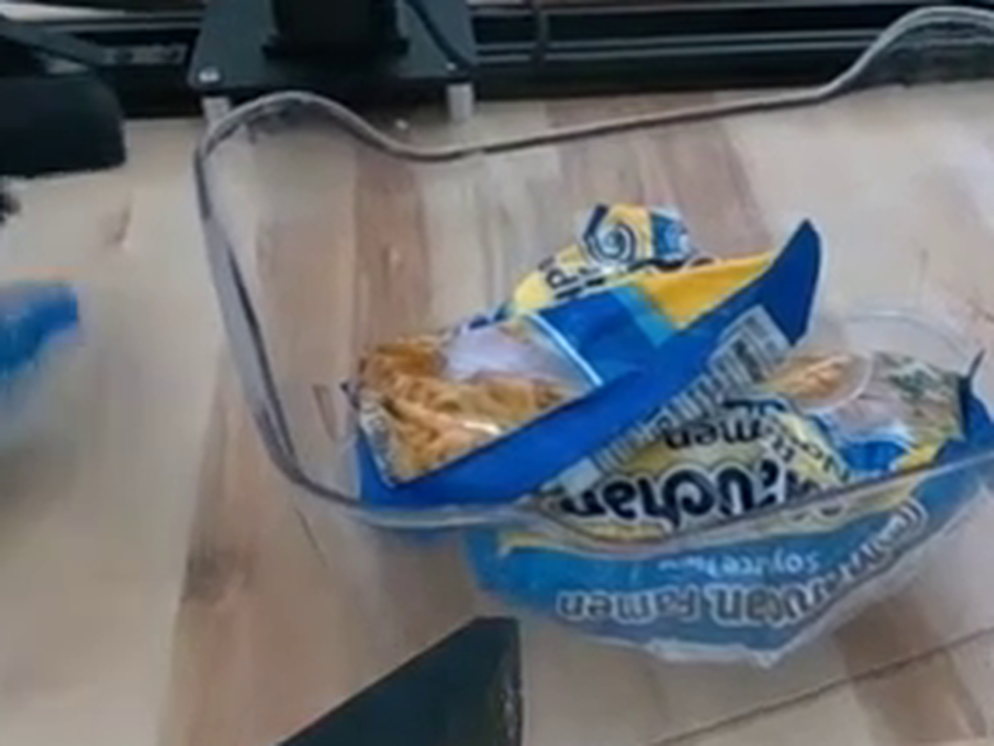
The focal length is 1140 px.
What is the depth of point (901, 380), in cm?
28.2
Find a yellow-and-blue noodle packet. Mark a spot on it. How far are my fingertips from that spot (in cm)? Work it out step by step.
Where the fingertips would meet: pixel (779, 663), depth ~ 10.9 cm
Yellow-and-blue noodle packet: pixel (638, 330), depth ~ 26.9 cm
Forward = object depth - fingertip depth = 26.9 - 10.9 = 16.0 cm
Right of the fingertips ~ -1.8 cm
Down from the fingertips ~ -5.1 cm
Straight-line distance = sqrt(forward**2 + right**2 + down**2) = sqrt(16.0**2 + (-1.8)**2 + (-5.1)**2) = 16.9 cm
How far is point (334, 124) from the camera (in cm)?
52.8
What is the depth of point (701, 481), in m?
0.26
